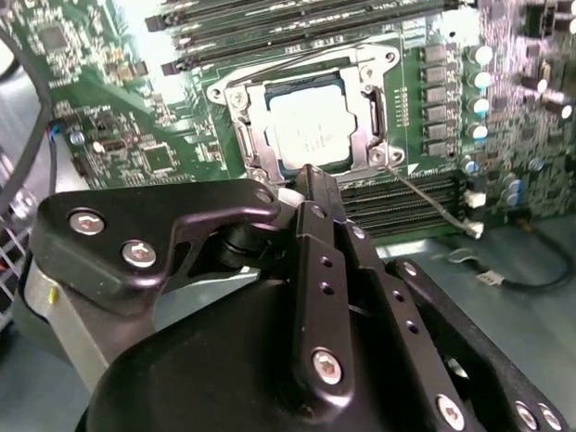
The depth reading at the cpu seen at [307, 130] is 20.3 cm.
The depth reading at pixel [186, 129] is 21.2 cm.
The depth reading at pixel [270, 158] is 21.2 cm.
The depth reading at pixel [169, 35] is 18.3 cm.
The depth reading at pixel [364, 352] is 8.2 cm.
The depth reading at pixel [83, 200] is 7.8 cm.
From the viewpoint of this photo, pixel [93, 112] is 20.7 cm away.
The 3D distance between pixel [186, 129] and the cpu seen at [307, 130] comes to 7.0 cm.
